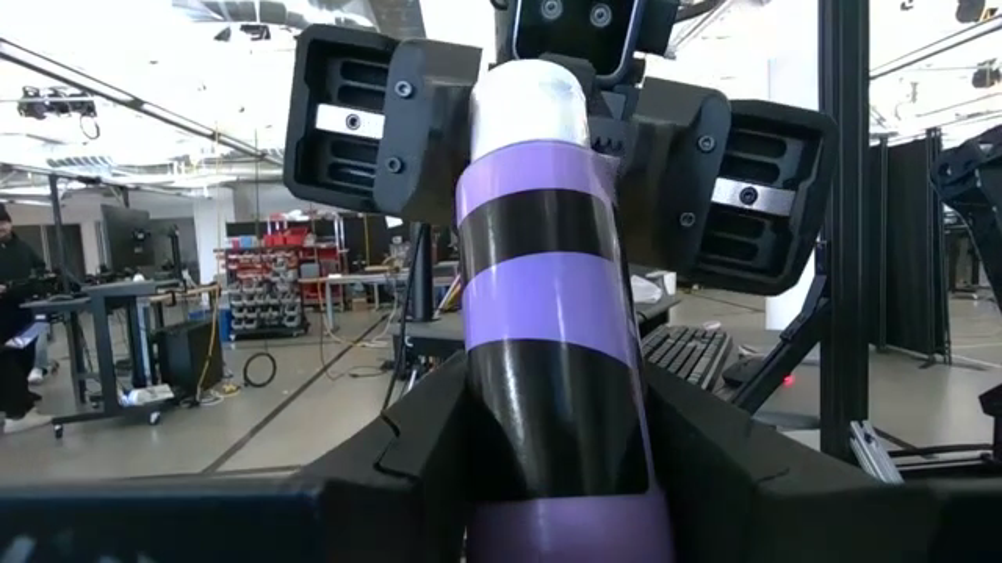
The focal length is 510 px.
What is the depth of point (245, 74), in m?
4.616
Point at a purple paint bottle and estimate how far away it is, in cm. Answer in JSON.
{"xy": [575, 509], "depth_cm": 7.3}
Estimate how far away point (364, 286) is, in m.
5.589
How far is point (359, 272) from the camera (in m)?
5.378
